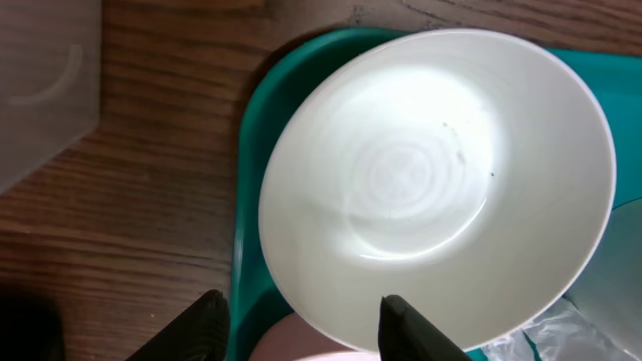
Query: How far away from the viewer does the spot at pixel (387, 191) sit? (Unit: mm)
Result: The spot at pixel (387, 191) sits about 163 mm away.
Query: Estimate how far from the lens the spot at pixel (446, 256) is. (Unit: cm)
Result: Depth: 17.1 cm.
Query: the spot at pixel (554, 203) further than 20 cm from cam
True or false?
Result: False.
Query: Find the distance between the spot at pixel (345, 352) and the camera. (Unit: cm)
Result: It's roughly 14.6 cm from the lens.
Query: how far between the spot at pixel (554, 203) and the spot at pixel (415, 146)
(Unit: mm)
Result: ~57 mm
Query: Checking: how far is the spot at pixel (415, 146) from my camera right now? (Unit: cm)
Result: 15.8 cm from the camera.
